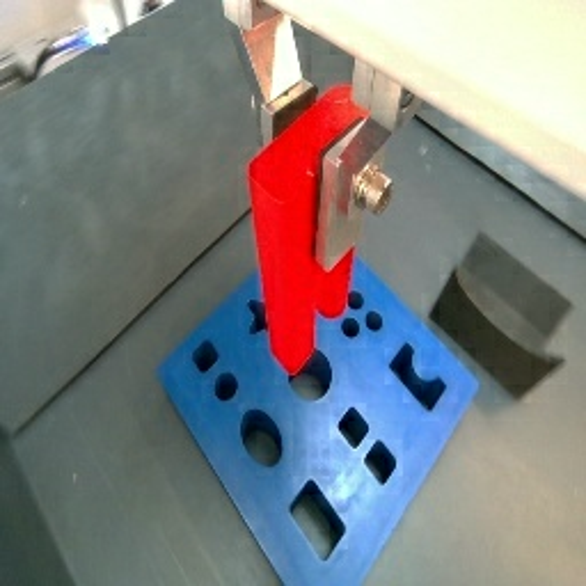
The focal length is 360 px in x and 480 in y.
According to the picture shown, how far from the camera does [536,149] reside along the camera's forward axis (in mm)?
63

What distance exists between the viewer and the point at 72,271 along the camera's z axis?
1.253ft

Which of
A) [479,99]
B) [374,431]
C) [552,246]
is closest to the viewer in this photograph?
[479,99]

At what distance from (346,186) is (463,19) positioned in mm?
54

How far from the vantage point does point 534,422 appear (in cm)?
38.7

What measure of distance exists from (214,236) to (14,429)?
268 millimetres

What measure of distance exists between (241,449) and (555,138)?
11.94 inches

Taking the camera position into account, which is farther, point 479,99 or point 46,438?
point 46,438

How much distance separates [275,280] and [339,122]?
5.2cm

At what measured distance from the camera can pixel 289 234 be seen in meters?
0.129

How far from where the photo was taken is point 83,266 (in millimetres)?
388

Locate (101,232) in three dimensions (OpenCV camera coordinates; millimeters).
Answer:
(-204, -53, 395)

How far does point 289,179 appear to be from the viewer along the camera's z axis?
4.84 inches

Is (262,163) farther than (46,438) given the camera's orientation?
No

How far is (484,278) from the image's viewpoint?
17.78 inches

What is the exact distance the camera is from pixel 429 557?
1.092ft

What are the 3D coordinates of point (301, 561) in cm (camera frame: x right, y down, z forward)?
(1.2, 16.1, 28.7)

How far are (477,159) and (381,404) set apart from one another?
0.378 m

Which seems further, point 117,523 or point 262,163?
point 117,523

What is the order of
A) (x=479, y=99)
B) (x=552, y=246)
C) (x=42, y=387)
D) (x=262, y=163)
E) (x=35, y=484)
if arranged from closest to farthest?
(x=479, y=99), (x=262, y=163), (x=35, y=484), (x=42, y=387), (x=552, y=246)

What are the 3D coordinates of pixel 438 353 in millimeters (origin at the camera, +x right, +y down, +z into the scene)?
(156, 45, 365)

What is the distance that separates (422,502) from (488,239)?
257 mm

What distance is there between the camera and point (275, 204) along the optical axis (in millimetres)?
121
